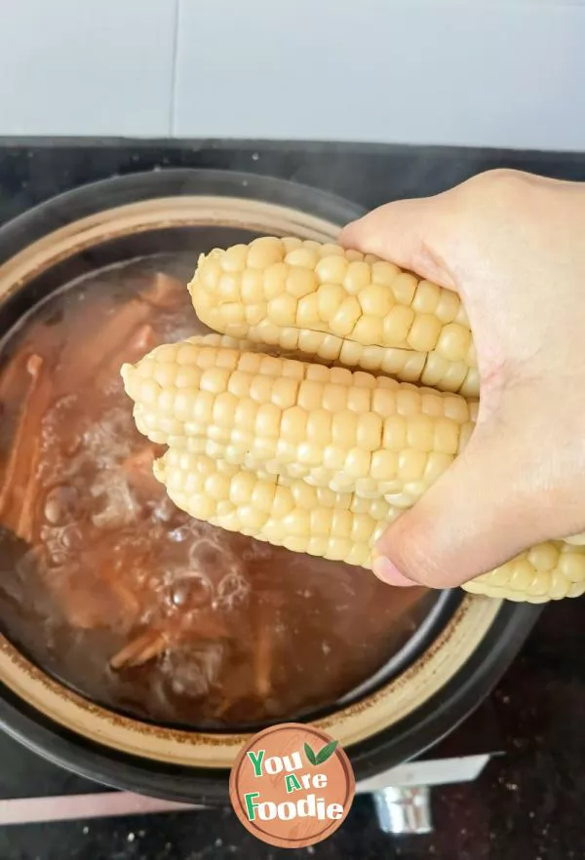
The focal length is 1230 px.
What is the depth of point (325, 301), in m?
0.501
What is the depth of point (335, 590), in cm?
60.9
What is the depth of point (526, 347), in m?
0.478
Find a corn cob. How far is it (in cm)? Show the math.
Position in the image: (300, 418)
Edges: (125, 383), (458, 450)
Size in pixels = √((458 - 125)² + (450 - 383)²) = 340 px
Physical size ≈ 13.9 cm
Depth = focal length · physical size / size in pixels = 1230 · 13.9 / 340 = 50.3 cm
